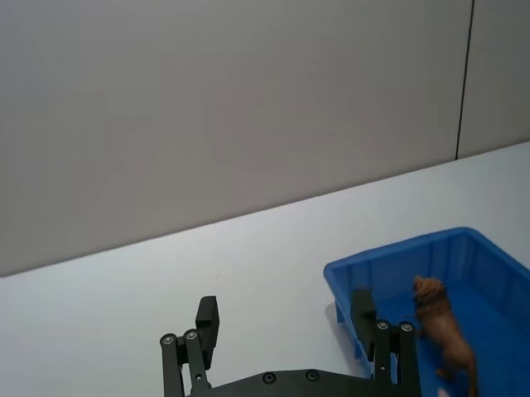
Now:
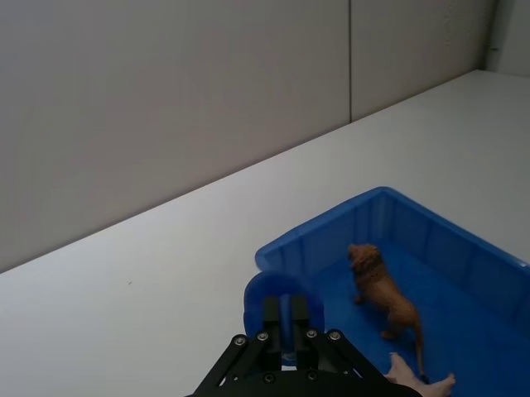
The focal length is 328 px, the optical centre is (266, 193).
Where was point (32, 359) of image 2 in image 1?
[141, 311]
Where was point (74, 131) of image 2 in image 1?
[199, 141]
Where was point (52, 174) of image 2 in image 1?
[177, 173]
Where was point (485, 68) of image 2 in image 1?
out of view
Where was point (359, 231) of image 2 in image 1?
[434, 268]
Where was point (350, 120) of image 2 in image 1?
[456, 157]
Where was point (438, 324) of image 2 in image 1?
[505, 381]
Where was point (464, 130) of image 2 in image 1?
out of view
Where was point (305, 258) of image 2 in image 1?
[372, 281]
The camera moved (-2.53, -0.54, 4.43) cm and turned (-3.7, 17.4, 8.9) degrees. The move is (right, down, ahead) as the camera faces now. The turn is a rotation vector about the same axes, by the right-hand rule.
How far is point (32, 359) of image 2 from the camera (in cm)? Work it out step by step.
In image 1: (141, 311)
Lens distortion: small
Corrected for the turn = (141, 311) rotated by (3.7, -17.4, -8.9) degrees = (36, 335)
Disparity in y = 335 - 359 = -24 px
Pixels from centre = 335 - 193 = 142 px
Depth = (focal length * move down - pixels from centre * move ahead) / disparity = (328 * (-0.54) - 142 * 4.43) / (-24) = (-177.12 - 629.06) / (-24) = -806.18 / (-24) = 33.6 cm
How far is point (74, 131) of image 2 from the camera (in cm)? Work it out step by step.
In image 1: (199, 141)
Lens distortion: small
Corrected for the turn = (199, 141) rotated by (3.7, -17.4, -8.9) degrees = (73, 132)
Disparity in x = 73 - 74 = -1 px, too small to triangulate
Depth ≈ 41.4 cm
